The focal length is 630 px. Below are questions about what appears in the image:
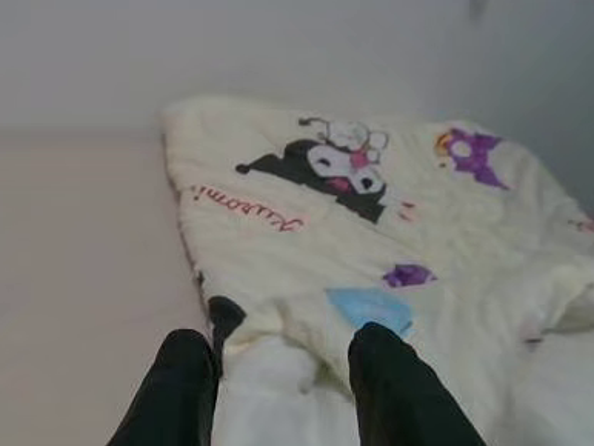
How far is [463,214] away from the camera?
873 millimetres

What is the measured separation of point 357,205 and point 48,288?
400 millimetres

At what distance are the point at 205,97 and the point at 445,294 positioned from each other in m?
0.516

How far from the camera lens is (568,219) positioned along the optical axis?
0.939 metres

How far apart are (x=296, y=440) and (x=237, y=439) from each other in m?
0.053

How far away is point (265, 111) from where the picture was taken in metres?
0.948

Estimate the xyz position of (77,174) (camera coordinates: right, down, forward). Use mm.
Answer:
(-296, -66, 836)

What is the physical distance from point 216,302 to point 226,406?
0.641 ft

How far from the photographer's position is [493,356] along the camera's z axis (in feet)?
1.748

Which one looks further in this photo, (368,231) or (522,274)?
(368,231)

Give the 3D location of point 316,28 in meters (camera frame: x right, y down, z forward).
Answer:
(0.027, -0.294, 0.991)

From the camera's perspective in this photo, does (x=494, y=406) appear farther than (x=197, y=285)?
No

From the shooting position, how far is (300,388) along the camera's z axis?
49.0 cm

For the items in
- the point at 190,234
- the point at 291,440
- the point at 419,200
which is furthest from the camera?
the point at 419,200

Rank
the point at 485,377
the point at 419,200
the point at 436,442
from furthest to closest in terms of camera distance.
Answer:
the point at 419,200, the point at 485,377, the point at 436,442

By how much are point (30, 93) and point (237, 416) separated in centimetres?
66.5

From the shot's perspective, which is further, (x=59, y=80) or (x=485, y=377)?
(x=59, y=80)

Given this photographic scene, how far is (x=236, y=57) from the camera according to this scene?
0.975 meters

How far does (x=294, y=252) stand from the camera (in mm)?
722

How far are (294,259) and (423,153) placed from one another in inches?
13.17

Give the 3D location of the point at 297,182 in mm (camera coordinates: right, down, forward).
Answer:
(0, -53, 849)

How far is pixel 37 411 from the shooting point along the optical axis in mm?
523

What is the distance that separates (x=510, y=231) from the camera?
0.864 meters
